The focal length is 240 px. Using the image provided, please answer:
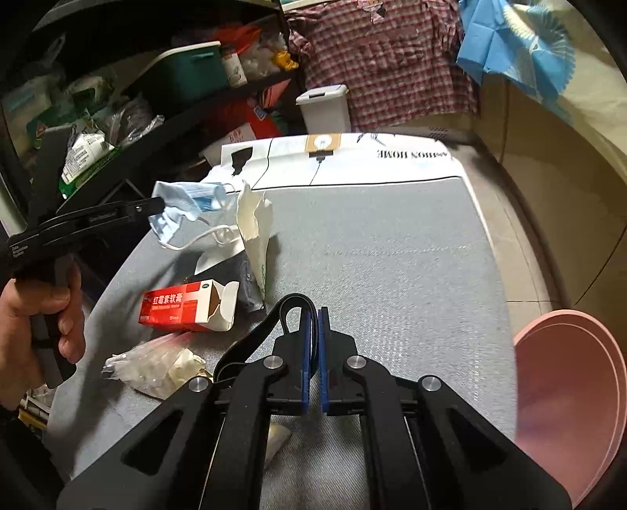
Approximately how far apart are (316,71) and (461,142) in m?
0.802

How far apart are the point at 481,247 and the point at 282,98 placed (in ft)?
3.574

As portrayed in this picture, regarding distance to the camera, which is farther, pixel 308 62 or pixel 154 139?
pixel 308 62

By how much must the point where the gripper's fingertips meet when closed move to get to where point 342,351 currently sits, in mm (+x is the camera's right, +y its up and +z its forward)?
(10, 1, -44)

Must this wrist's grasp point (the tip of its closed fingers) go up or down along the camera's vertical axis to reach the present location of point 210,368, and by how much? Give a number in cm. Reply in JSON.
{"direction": "down", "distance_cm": 5.2}

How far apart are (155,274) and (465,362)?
33.6 centimetres

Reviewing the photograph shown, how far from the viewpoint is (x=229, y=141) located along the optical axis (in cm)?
59.7

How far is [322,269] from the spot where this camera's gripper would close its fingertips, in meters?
0.087

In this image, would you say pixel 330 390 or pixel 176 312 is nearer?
pixel 330 390

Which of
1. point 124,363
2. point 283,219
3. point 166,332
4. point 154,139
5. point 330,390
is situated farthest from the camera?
point 154,139

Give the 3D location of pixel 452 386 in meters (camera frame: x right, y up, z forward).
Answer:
(0.085, -0.079, 0.114)

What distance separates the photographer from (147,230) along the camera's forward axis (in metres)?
0.478

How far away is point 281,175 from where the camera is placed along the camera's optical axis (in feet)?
1.183

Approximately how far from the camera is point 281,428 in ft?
0.399

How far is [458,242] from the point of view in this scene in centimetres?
18.6

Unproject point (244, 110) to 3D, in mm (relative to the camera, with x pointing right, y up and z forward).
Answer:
(-237, 507, 693)

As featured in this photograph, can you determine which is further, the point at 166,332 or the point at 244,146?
the point at 244,146

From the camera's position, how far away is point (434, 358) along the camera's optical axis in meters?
0.131

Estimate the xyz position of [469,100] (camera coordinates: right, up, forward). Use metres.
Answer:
(0.684, 0.688, 0.718)

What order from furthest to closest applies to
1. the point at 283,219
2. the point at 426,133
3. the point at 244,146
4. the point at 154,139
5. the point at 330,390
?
the point at 426,133 → the point at 244,146 → the point at 154,139 → the point at 283,219 → the point at 330,390

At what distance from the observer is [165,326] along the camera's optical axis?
0.566 ft

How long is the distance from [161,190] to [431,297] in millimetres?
276

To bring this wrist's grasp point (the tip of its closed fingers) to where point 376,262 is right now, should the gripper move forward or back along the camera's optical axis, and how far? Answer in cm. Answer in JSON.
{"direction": "forward", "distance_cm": 7.2}

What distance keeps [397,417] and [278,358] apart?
0.148ft

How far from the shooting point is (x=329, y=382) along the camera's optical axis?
7.0 centimetres

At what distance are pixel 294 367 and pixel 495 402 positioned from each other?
0.127 m

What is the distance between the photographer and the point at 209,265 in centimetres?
23.1
